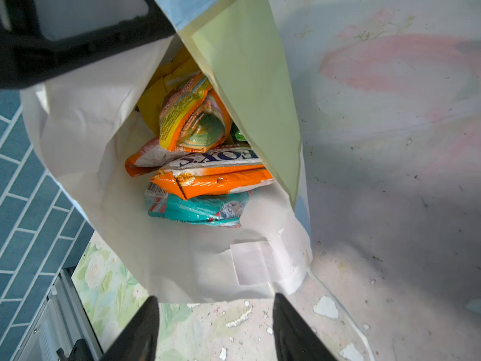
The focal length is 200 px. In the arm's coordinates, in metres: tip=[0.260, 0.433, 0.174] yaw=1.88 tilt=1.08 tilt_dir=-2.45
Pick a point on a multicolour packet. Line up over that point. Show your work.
Multicolour packet: pixel (226, 169)
Where the gripper would land: (299, 305)
Error right in the picture ~ -0.005 m
Error up in the picture ~ 0.089 m
Picture right, in the arm's axes = (cos(yaw), sin(yaw)) = (cos(1.88), sin(1.88)) = (-0.304, 0.953)
Picture up, in the arm's axes = (-sin(yaw), cos(yaw)) = (-0.953, -0.304)
Move = error right * picture right + error up * picture up = -0.005 * (-0.304, 0.953) + 0.089 * (-0.953, -0.304) = (-0.083, -0.032) m
New position = tip + move = (0.260, 0.433) + (-0.083, -0.032) = (0.177, 0.401) m
Length of the move = sqrt((-0.083)**2 + (-0.032)**2) = 0.089 m
Lined up to begin with (within 0.02 m)? 0.089 >= 0.02, so no
